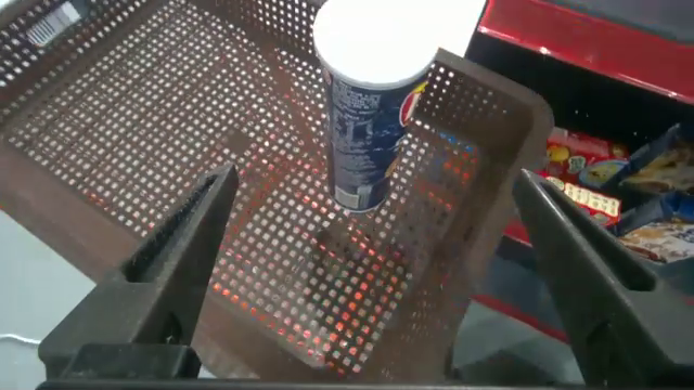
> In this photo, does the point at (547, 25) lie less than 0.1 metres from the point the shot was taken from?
No.
